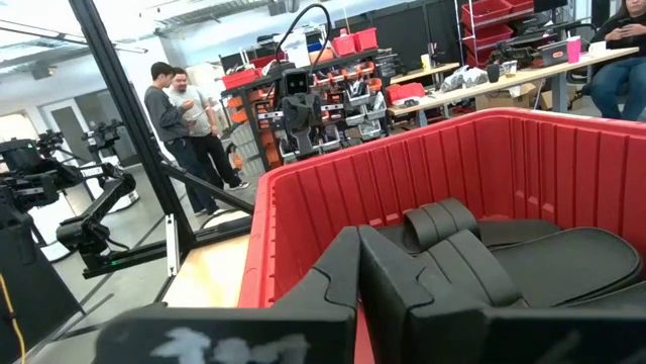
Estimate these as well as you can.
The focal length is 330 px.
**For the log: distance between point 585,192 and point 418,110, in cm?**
200.6

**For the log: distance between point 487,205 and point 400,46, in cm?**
395.2

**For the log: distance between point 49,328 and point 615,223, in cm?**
291.1

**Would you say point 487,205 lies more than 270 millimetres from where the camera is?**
Yes.

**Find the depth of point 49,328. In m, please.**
2.123

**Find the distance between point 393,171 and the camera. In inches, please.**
22.7

